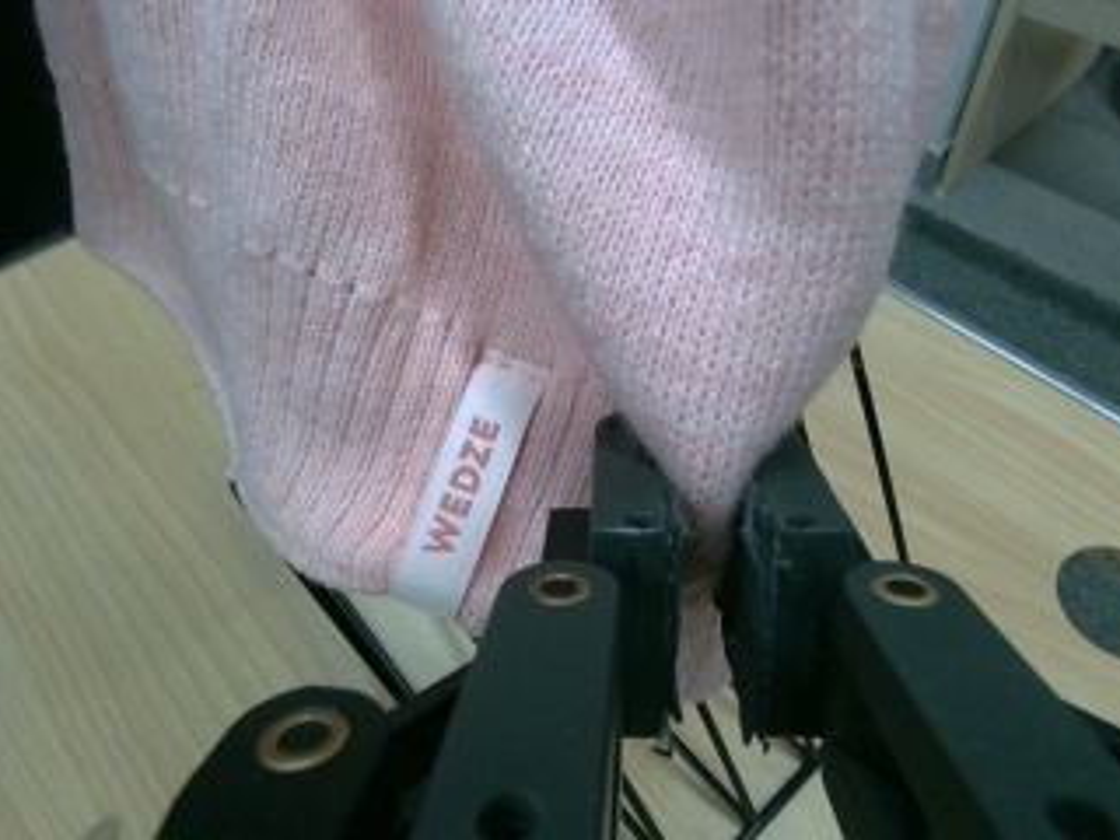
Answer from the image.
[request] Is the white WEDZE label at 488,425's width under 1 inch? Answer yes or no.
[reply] Yes.
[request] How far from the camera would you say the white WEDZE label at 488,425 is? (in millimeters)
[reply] Approximately 123 millimeters.
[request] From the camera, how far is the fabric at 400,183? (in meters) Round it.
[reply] Approximately 0.11 meters.
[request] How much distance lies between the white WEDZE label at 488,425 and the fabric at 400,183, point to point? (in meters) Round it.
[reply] Approximately 0.04 meters.
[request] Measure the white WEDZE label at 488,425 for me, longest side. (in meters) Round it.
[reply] Approximately 0.04 meters.
